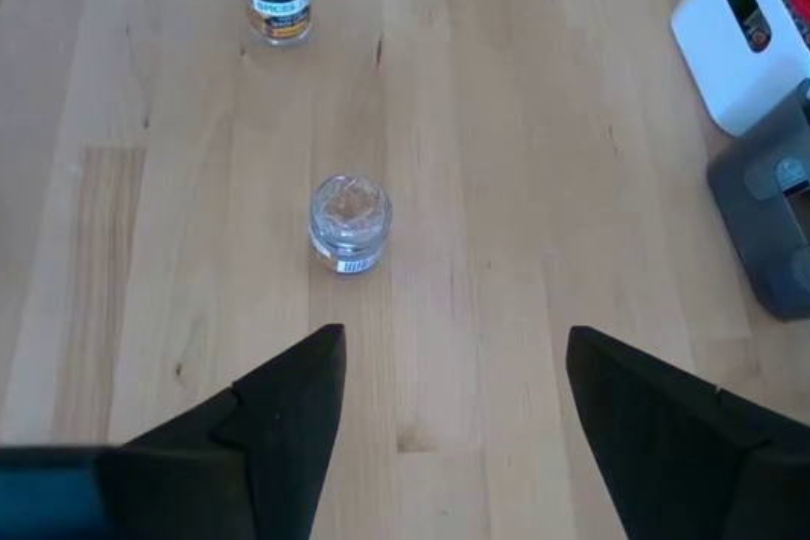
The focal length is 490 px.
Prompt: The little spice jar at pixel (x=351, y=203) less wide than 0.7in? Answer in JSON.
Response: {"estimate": false}

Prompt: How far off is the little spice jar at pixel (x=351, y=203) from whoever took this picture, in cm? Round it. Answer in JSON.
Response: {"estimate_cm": 24}

